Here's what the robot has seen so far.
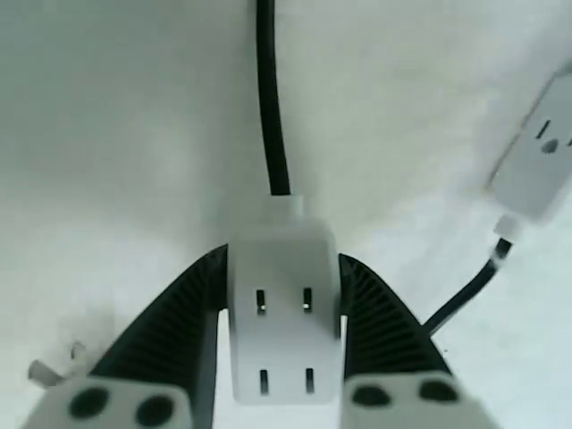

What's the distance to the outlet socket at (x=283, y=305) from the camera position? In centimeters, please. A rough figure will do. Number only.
11
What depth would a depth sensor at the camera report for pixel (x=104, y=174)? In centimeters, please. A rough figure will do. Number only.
11
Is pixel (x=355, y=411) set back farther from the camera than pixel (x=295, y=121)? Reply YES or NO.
NO
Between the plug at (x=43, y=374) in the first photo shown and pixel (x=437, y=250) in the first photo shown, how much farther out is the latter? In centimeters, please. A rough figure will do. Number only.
3
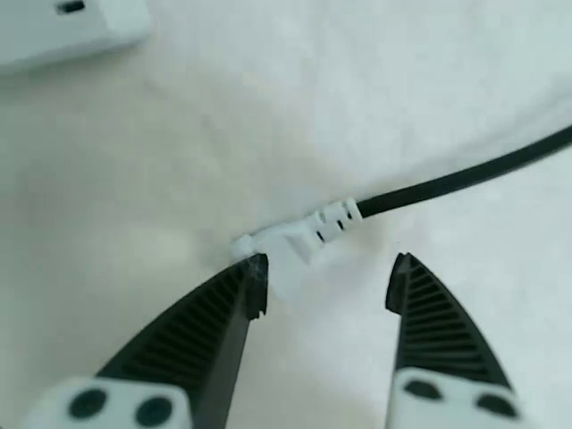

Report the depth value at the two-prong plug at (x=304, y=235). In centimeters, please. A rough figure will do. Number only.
13
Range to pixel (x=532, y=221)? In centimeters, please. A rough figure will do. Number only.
13
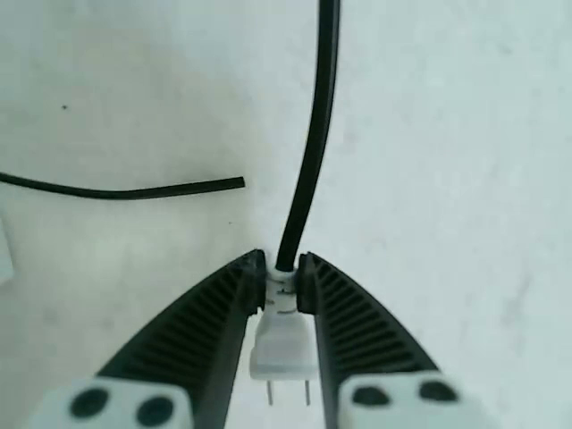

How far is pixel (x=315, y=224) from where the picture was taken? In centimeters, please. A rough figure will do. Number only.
16
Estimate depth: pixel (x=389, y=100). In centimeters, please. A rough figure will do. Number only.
15
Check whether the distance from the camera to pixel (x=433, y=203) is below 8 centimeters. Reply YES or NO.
NO
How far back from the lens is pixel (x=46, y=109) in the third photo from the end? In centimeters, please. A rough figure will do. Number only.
10
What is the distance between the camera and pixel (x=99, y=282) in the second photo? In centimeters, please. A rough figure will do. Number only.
14
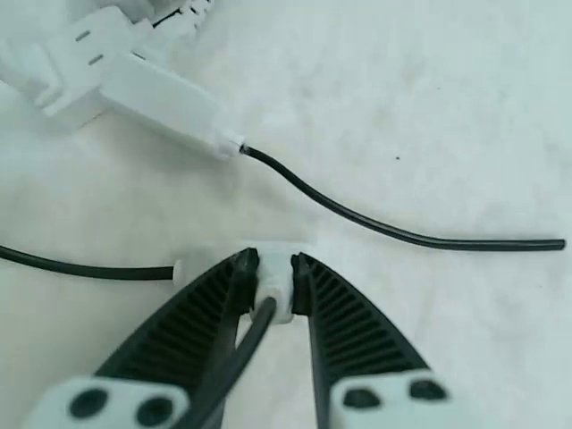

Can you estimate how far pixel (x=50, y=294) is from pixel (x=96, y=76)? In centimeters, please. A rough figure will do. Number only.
9
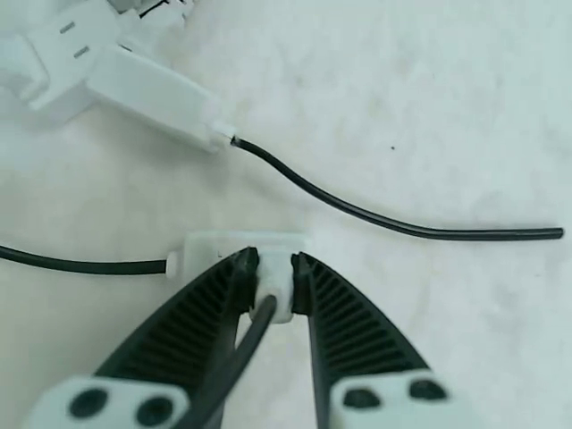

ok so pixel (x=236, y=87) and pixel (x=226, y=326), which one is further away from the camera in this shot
pixel (x=236, y=87)
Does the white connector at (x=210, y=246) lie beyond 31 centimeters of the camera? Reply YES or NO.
NO
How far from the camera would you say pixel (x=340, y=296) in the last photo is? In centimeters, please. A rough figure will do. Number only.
11
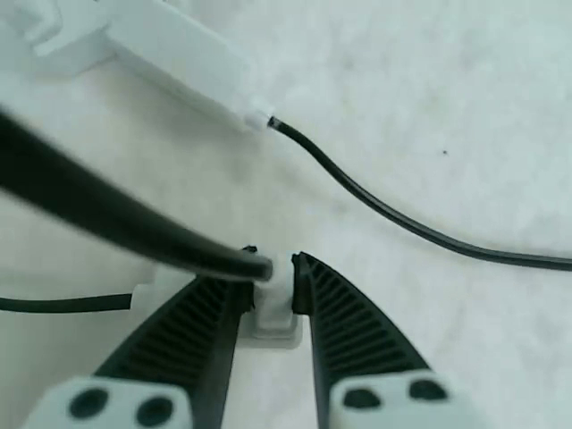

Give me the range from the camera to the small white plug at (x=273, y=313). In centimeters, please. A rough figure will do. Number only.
12
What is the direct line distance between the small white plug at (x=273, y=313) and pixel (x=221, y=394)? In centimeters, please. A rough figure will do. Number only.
3
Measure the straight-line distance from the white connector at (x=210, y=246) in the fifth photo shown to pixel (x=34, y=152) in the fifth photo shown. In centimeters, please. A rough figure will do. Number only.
9
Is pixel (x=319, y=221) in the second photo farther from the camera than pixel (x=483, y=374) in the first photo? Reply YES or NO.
NO
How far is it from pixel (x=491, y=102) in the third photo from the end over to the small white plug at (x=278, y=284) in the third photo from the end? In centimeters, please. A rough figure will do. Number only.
11
